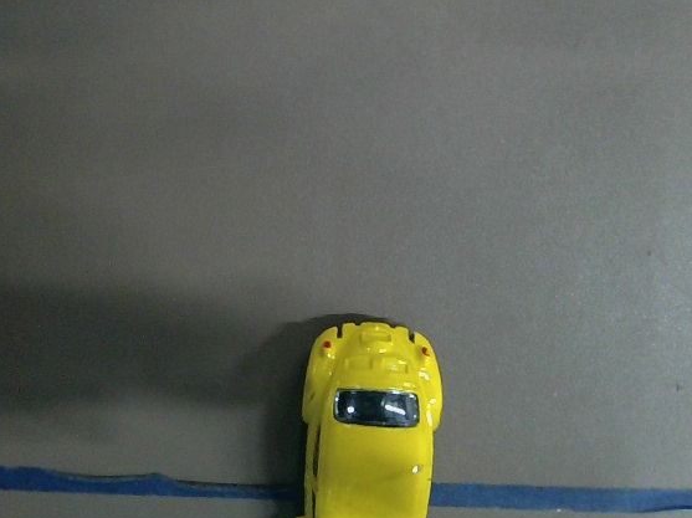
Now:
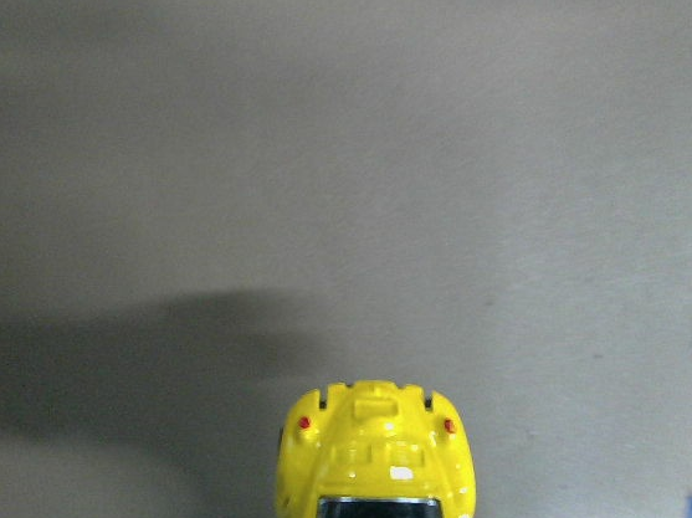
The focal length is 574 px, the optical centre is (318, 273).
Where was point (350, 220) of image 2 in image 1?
[526, 163]
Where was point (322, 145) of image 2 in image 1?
[505, 90]
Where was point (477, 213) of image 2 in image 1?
[647, 163]
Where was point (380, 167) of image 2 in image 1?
[559, 113]
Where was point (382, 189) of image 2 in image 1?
[558, 135]
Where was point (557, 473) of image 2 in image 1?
out of view
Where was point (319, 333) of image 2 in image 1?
[485, 272]
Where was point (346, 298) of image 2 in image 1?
[513, 240]
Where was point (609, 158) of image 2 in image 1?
out of view
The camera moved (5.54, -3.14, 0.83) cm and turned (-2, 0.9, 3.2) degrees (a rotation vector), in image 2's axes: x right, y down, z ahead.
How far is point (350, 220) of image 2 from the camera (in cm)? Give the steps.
Match in image 1: (526, 163)
Lens distortion: small
Corrected for the turn = (526, 163) rotated by (2, -0.9, -3.2) degrees = (510, 131)
Parallax in x = 510 - 350 = 160 px
Pixels from centre = 510 - 318 = 192 px
Depth = (focal length × move right - pixels from centre × move ahead) / parallax = (574 × 5.54 - 192 × 0.83) / 160 = (3179.96 - 159.36) / 160 = 3020.6 / 160 = 18.9 cm
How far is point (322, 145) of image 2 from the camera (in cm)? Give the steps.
Match in image 1: (505, 90)
Lens distortion: small
Corrected for the turn = (505, 90) rotated by (2, -0.9, -3.2) degrees = (486, 59)
Parallax in x = 486 - 322 = 164 px
Pixels from centre = 486 - 318 = 168 px
Depth = (focal length × move right - pixels from centre × move ahead) / parallax = (574 × 5.54 - 168 × 0.83) / 164 = (3179.96 - 139.44) / 164 = 3040.52 / 164 = 18.5 cm
